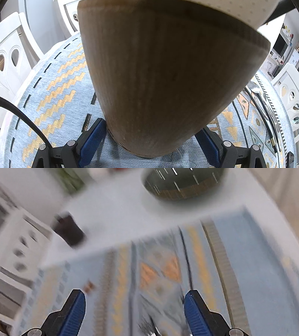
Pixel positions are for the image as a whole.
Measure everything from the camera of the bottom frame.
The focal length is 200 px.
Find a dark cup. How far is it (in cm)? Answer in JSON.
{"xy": [69, 231], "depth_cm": 60.6}
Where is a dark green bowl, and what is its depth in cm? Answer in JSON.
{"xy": [184, 179], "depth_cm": 58.9}
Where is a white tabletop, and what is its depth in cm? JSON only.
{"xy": [118, 208], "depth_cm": 69.8}
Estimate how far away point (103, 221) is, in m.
0.679
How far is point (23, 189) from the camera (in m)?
0.855
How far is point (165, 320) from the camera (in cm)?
35.1
